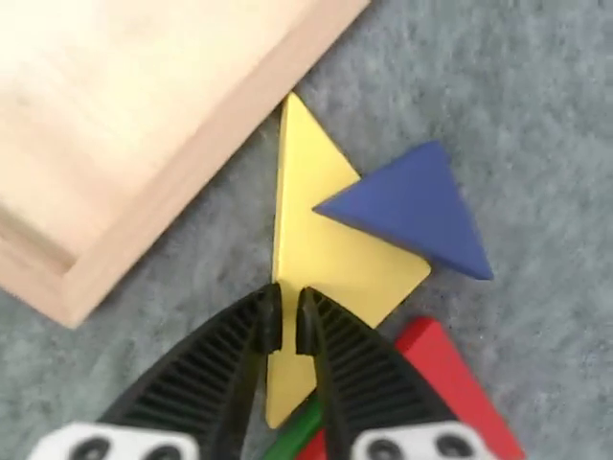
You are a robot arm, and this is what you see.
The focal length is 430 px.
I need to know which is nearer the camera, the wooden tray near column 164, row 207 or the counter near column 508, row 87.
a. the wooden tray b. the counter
a
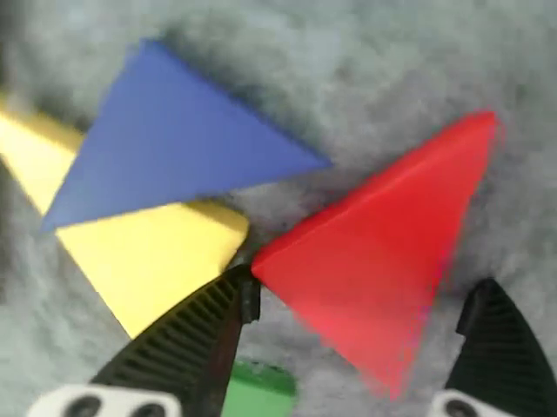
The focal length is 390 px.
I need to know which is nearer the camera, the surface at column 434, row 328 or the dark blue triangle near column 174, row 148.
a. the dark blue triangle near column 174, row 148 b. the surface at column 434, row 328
a
